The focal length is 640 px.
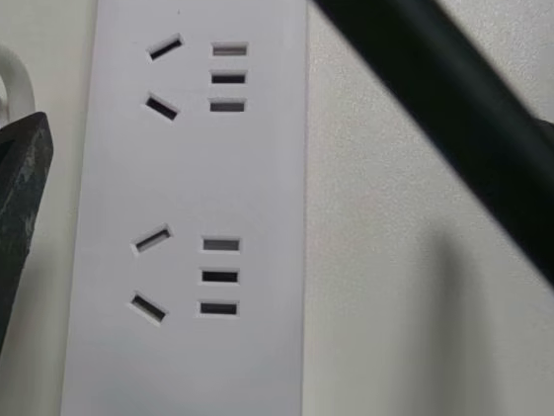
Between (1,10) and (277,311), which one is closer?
(277,311)

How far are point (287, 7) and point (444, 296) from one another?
80mm

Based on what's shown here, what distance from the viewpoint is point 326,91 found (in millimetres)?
170

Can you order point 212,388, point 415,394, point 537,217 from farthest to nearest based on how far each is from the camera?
point 415,394
point 212,388
point 537,217

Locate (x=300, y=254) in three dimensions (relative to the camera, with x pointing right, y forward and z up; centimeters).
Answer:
(0.5, 13.4, -0.9)

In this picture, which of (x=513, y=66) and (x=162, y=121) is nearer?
(x=162, y=121)

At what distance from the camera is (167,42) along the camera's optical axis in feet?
0.46

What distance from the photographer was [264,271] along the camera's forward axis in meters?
0.13

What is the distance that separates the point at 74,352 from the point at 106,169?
0.127 ft

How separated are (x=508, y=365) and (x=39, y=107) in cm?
14.0

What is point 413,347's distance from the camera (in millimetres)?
161

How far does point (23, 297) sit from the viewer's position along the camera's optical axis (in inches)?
6.61

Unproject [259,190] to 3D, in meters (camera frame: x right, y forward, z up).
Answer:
(-0.004, 0.135, 0.004)

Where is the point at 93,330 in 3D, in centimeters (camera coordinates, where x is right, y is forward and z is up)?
(-3.8, 13.2, -2.5)

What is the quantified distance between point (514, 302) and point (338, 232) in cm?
4.6

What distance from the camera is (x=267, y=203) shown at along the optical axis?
0.443ft

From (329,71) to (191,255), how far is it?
0.07 metres

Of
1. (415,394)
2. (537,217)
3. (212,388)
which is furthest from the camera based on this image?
(415,394)

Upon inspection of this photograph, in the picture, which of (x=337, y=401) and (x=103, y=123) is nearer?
(x=103, y=123)

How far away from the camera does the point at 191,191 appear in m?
0.14

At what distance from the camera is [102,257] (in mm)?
134

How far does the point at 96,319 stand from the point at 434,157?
9.2 centimetres

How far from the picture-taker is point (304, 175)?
137 millimetres
